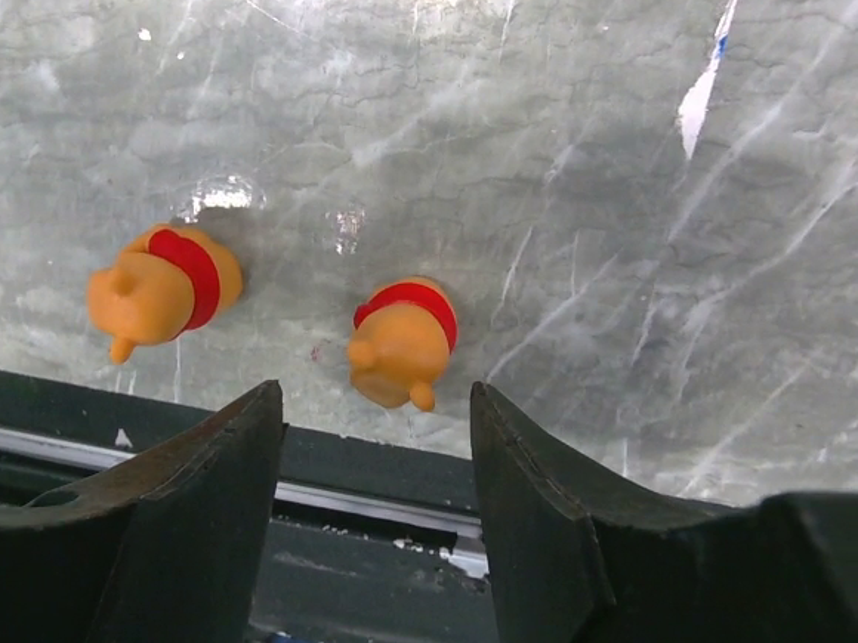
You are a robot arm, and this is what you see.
(1) Could a parallel gripper set to 5 centimetres close around the small orange toy located at 403,343? Yes or no?
Solution: yes
(2) Depth of the small orange toy located at 403,343 from the viewer? (Unit: cm) Tell me briefly.
Solution: 13.6 centimetres or so.
